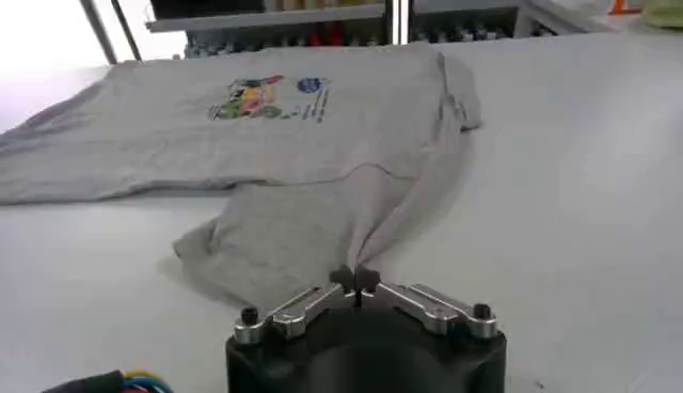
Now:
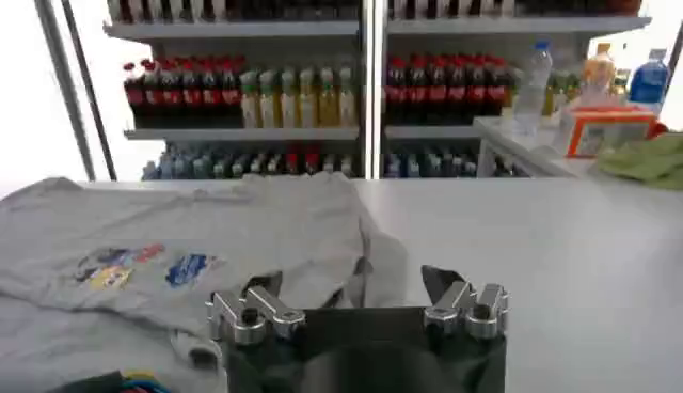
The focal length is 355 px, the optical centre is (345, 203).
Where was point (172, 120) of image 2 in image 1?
[192, 6]
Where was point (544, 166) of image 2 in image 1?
[586, 25]
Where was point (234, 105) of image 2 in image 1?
out of view
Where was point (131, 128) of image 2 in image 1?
[152, 19]
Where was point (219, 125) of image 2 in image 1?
[239, 7]
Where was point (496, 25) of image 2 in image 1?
out of view
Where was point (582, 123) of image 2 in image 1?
out of view
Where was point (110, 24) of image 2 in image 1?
out of view
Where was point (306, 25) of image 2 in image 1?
out of view
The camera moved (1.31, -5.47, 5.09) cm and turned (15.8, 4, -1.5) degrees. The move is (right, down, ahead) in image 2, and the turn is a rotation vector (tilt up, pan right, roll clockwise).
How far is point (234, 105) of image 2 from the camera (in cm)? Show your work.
Same point in image 1: out of view, so can't triangulate
Depth by eye: about 130.8 cm
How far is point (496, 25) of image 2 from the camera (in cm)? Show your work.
Same point in image 1: out of view, so can't triangulate
Depth by eye: about 118.3 cm
